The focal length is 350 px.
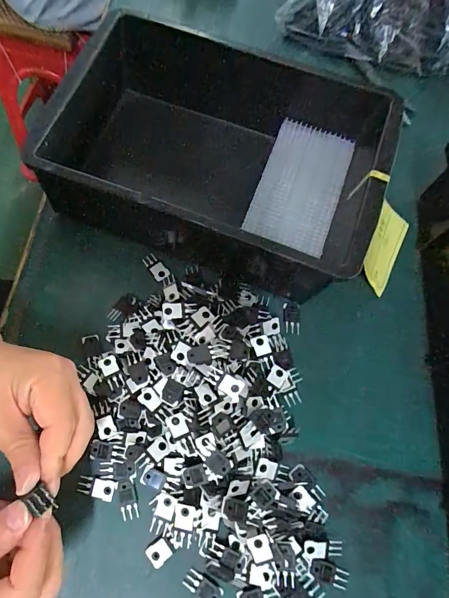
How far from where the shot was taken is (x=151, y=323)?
0.31 m

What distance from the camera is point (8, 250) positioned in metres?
1.22

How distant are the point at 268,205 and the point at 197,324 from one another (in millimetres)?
144

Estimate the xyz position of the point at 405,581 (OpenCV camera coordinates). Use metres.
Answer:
(0.137, 0.227, 0.300)

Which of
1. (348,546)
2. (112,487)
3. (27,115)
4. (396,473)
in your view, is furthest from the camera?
(27,115)

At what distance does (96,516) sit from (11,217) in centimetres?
124.7

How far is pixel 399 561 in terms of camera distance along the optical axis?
0.30m

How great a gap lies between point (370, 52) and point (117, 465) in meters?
0.57

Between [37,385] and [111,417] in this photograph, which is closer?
[37,385]

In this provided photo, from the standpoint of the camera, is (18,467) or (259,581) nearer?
(18,467)

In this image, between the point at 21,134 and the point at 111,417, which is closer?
the point at 111,417

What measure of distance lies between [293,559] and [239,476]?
0.07 m

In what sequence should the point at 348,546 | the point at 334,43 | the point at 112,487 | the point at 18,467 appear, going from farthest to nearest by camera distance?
the point at 334,43 → the point at 348,546 → the point at 112,487 → the point at 18,467

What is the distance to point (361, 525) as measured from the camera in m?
0.31

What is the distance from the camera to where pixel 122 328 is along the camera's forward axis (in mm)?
311

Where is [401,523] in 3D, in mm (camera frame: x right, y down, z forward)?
(139, 188, 315)

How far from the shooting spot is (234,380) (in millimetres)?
286

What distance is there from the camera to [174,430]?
0.28 m

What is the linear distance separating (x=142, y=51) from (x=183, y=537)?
46.8cm

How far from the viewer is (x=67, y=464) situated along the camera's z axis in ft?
0.71

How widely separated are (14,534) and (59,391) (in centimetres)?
8.8

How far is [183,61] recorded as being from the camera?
1.274 ft

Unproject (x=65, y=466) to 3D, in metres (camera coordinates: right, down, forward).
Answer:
(-0.110, 0.116, 0.216)
